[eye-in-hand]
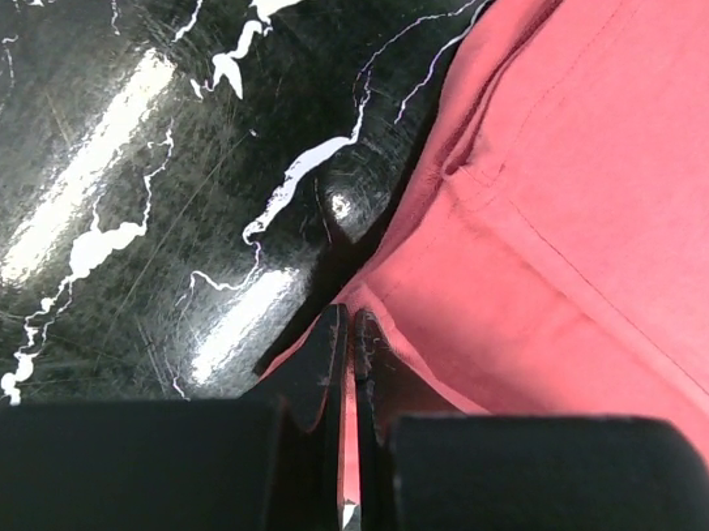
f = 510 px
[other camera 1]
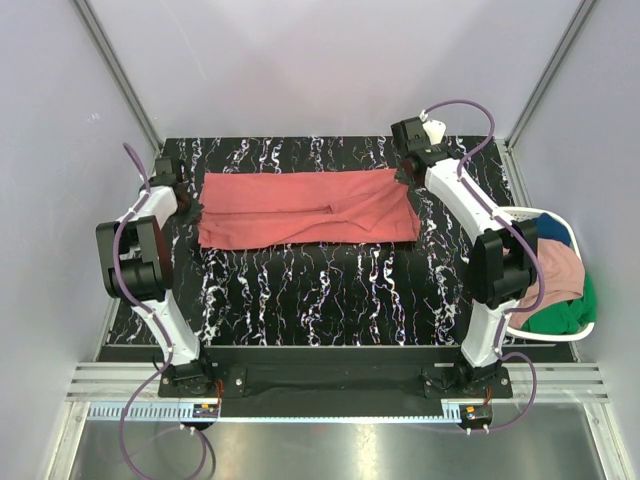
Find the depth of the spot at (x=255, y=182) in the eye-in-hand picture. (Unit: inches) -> That's 7 inches.
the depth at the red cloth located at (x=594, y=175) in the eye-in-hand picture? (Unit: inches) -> Approximately 7 inches.
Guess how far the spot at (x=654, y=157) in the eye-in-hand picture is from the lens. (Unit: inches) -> About 7 inches.
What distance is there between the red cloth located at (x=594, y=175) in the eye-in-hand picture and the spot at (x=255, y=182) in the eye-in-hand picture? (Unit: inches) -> About 5 inches apart.
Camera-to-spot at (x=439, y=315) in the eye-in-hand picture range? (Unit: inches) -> 8 inches.
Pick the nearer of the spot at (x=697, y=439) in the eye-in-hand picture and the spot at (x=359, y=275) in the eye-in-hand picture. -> The spot at (x=359, y=275) in the eye-in-hand picture is nearer.
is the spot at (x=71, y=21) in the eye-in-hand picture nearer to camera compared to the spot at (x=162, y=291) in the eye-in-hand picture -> yes
